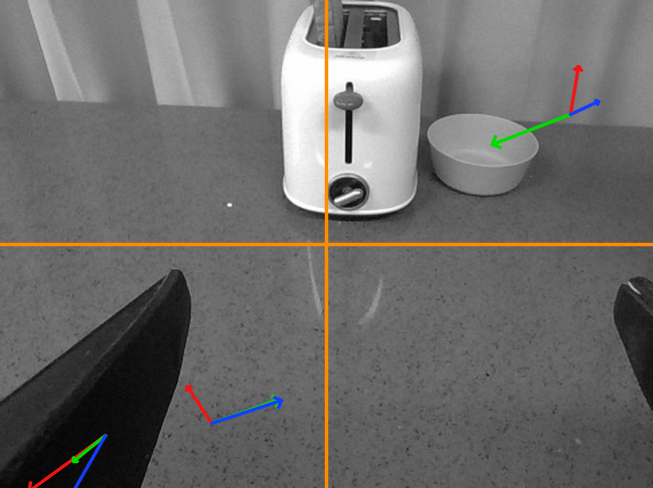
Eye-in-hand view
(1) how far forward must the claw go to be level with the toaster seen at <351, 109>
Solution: ~13.2 inches
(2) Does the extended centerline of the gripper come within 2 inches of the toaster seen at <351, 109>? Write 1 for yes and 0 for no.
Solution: 0
